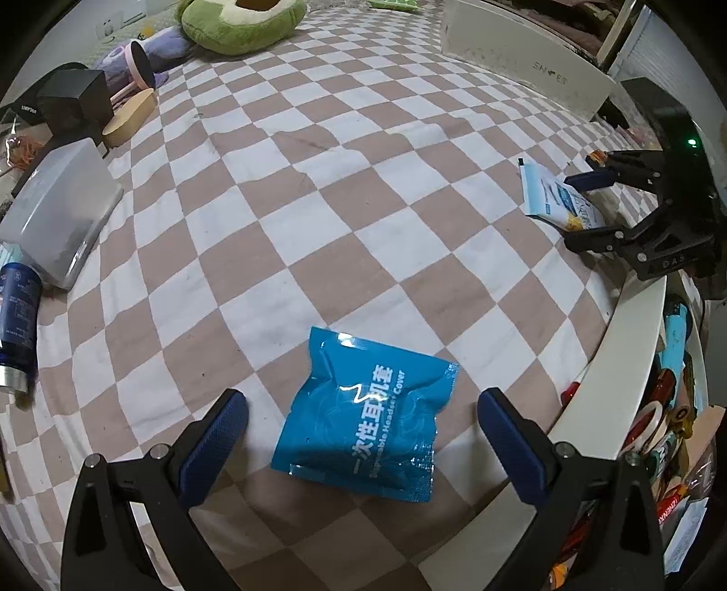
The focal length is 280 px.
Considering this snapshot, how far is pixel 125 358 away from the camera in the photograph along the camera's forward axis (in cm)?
11.1

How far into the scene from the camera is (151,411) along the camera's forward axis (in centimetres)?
10.4

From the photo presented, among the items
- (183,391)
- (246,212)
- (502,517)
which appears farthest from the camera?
(246,212)

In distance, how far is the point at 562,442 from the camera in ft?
0.211

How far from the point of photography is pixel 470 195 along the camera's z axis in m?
0.165

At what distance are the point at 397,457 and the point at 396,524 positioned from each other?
0.037 metres

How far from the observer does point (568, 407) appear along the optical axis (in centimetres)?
11.3

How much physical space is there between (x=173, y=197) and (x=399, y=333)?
0.174m

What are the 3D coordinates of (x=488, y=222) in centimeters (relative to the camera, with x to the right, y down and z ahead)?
(8.1, -5.6, 15.8)

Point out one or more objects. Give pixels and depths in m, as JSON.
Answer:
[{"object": "blue packet", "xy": [364, 416], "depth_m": 0.102}]

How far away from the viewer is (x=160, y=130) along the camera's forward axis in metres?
0.177

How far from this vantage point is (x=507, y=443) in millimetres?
81

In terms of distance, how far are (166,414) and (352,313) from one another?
10.6cm

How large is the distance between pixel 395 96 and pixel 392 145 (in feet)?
0.293

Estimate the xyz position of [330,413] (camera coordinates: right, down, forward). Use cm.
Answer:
(-1.2, 4.0, 10.3)

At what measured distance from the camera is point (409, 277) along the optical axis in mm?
140

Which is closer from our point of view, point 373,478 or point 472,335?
point 373,478
